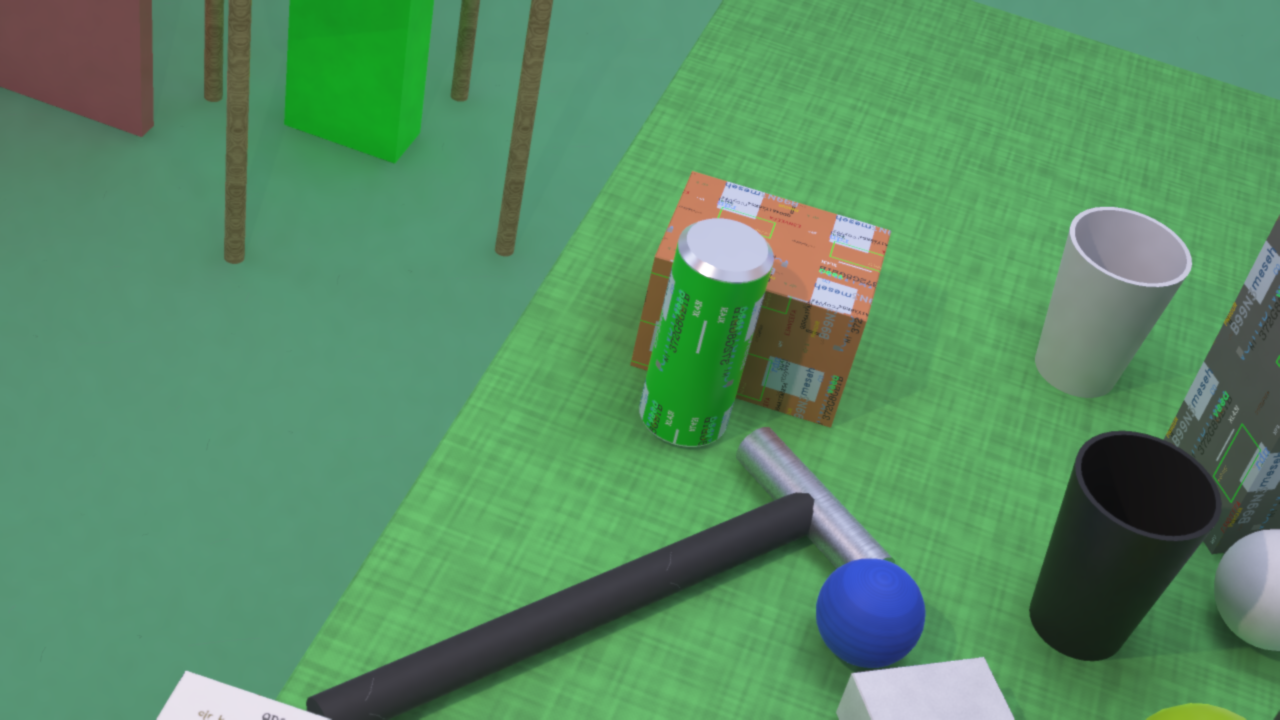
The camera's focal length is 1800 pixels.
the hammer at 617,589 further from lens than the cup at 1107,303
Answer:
no
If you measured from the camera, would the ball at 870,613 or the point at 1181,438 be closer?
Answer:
the ball at 870,613
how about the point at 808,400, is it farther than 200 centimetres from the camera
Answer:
no
